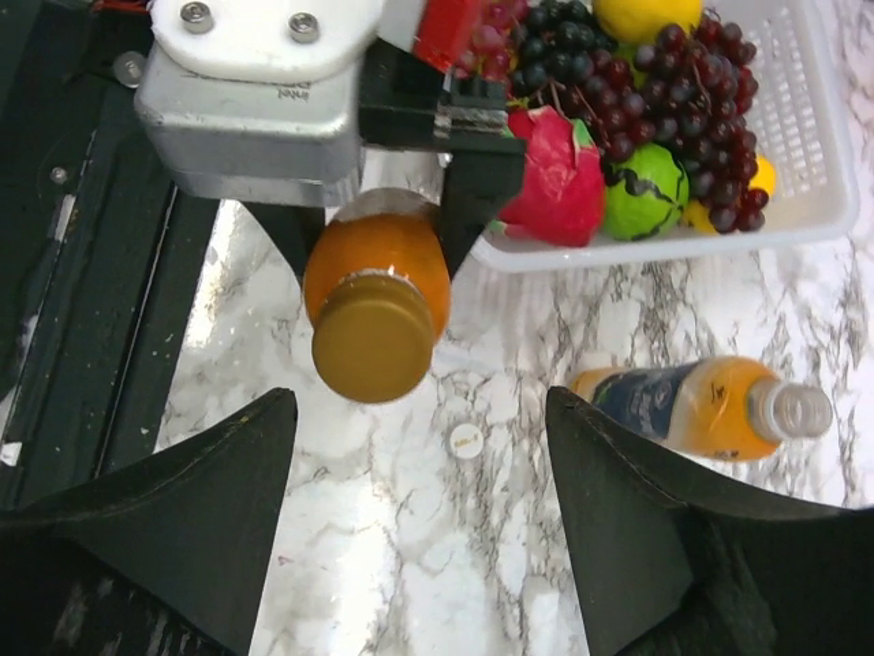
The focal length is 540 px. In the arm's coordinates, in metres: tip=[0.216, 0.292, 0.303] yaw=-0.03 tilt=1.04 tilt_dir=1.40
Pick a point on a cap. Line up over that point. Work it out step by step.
Cap: pixel (374, 331)
Going straight down, the gripper lands at: (399, 403)
Gap right in the image: about -0.010 m
Gap up in the image: about 0.022 m
Image right, in the arm's axes = (cos(yaw), sin(yaw)) = (cos(-0.03), sin(-0.03)) = (1.000, -0.030)
Image up, in the arm's axes = (-sin(yaw), cos(yaw)) = (0.030, 1.000)
Move = gap right * image right + gap up * image up = -0.010 * (1.000, -0.030) + 0.022 * (0.030, 1.000) = (-0.009, 0.022) m
Goal = tip + move = (0.216, 0.292) + (-0.009, 0.022) = (0.207, 0.314) m
Distance to move = sqrt((-0.009)^2 + 0.022^2) = 0.024 m
Lined up before moving (within 0.02 m)? 0.024 >= 0.02, so no
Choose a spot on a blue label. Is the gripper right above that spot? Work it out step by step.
Blue label: pixel (638, 397)
Going straight down, the gripper lands at: (399, 403)
Gap right in the image: about 0.190 m
Gap up in the image: about 0.007 m
Image right, in the arm's axes = (cos(yaw), sin(yaw)) = (cos(-0.03), sin(-0.03)) = (1.000, -0.030)
Image up, in the arm's axes = (-sin(yaw), cos(yaw)) = (0.030, 1.000)
Move = gap right * image right + gap up * image up = 0.190 * (1.000, -0.030) + 0.007 * (0.030, 1.000) = (0.190, 0.001) m
Goal = tip + move = (0.216, 0.292) + (0.190, 0.001) = (0.406, 0.293) m
Distance to move = sqrt(0.190^2 + 0.001^2) = 0.190 m
Lined up (within 0.02 m)? 0.190 >= 0.02, so no
